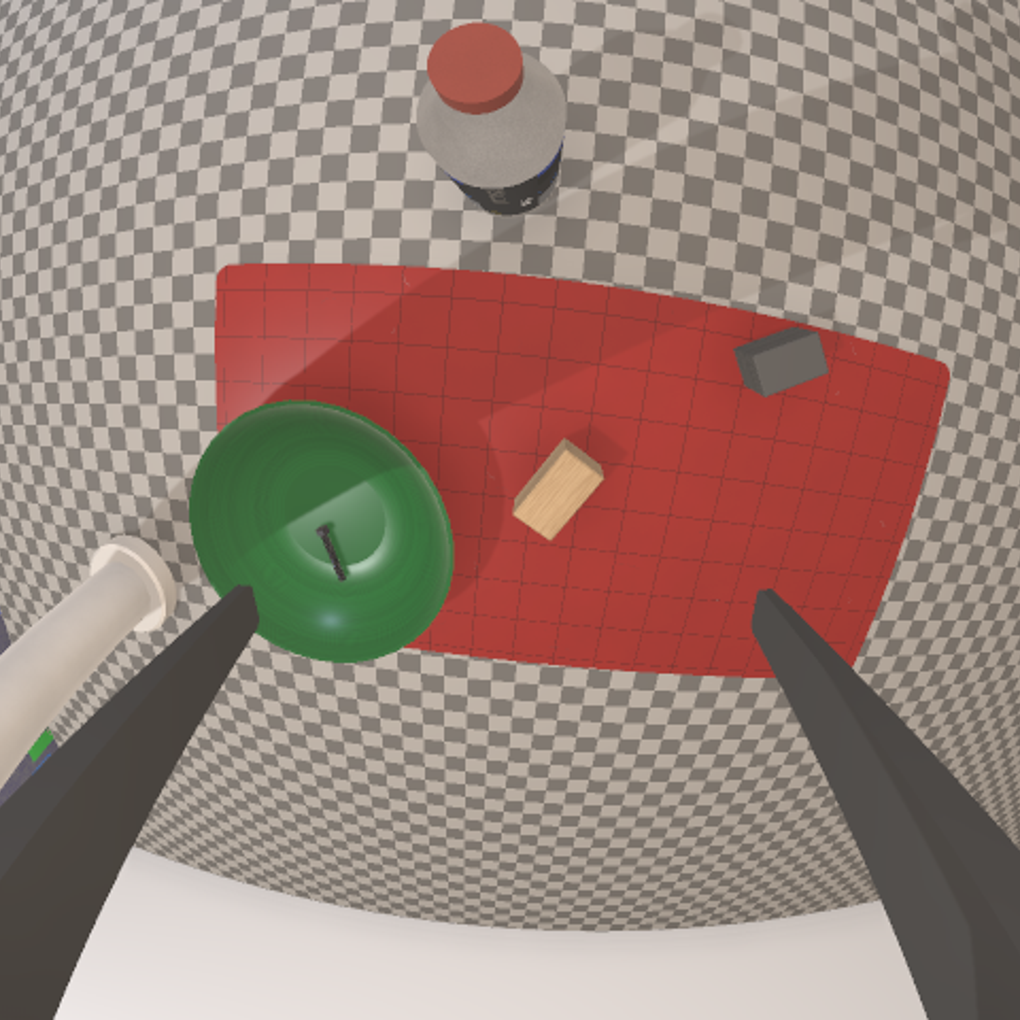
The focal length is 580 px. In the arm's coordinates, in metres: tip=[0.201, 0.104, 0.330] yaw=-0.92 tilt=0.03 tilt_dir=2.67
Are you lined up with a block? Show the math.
Block: at (557, 489)
Where the gripper would land: (530, 380)
Gap right in the picture ≈ 0.018 m
Gap up in the picture ≈ -0.064 m
Picture right, in the arm's axes = (cos(yaw), sin(yaw)) = (cos(-0.92), sin(-0.92)) = (0.606, -0.796)
Picture up, in the arm's axes = (-sin(yaw), cos(yaw)) = (0.796, 0.606)
Move = gap right · picture right + gap up · picture up = 0.018 · (0.606, -0.796) + (-0.064) · (0.796, 0.606) = (-0.040, -0.053) m
New position = tip + move = (0.201, 0.104) + (-0.040, -0.053) = (0.161, 0.051) m
Distance to move = √((-0.040)² + (-0.053)²) = 0.066 m
Lined up (within 0.02 m)? 0.066 ≥ 0.02, so no
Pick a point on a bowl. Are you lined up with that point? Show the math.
Bowl: at (304, 491)
Where the gripper would land: (530, 380)
Gap right in the picture ≈ -0.163 m
Gap up in the picture ≈ -0.077 m
Picture right, in the arm's axes = (cos(yaw), sin(yaw)) = (cos(-0.92), sin(-0.92)) = (0.606, -0.796)
Picture up, in the arm's axes = (-sin(yaw), cos(yaw)) = (0.796, 0.606)
Move = gap right · picture right + gap up · picture up = -0.163 · (0.606, -0.796) + (-0.077) · (0.796, 0.606) = (-0.160, 0.083) m
New position = tip + move = (0.201, 0.104) + (-0.160, 0.083) = (0.041, 0.187) m
Distance to move = √((-0.160)² + 0.083²) = 0.180 m
Lined up (within 0.02 m)? 0.180 ≥ 0.02, so no
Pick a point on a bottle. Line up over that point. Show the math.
Bottle: at (498, 137)
Where the gripper would land: (530, 380)
Gap right in the picture ≈ -0.010 m
Gap up in the picture ≈ 0.118 m
Picture right, in the arm's axes = (cos(yaw), sin(yaw)) = (cos(-0.92), sin(-0.92)) = (0.606, -0.796)
Picture up, in the arm's axes = (-sin(yaw), cos(yaw)) = (0.796, 0.606)
Move = gap right · picture right + gap up · picture up = -0.010 · (0.606, -0.796) + 0.118 · (0.796, 0.606) = (0.088, 0.079) m
New position = tip + move = (0.201, 0.104) + (0.088, 0.079) = (0.289, 0.183) m
Distance to move = √(0.088² + 0.079²) = 0.118 m
Already lined up (within 0.02 m)? 0.118 ≥ 0.02, so no
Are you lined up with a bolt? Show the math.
Bolt: at (330, 551)
Where the gripper would land: (530, 380)
Gap right in the picture ≈ -0.146 m
Gap up in the picture ≈ -0.120 m
Picture right, in the arm's axes = (cos(yaw), sin(yaw)) = (cos(-0.92), sin(-0.92)) = (0.606, -0.796)
Picture up, in the arm's axes = (-sin(yaw), cos(yaw)) = (0.796, 0.606)
Move = gap right · picture right + gap up · picture up = -0.146 · (0.606, -0.796) + (-0.120) · (0.796, 0.606) = (-0.184, 0.043) m
New position = tip + move = (0.201, 0.104) + (-0.184, 0.043) = (0.017, 0.147) m
Distance to move = √((-0.184)² + 0.043²) = 0.189 m
Lined up (within 0.02 m)? 0.189 ≥ 0.02, so no
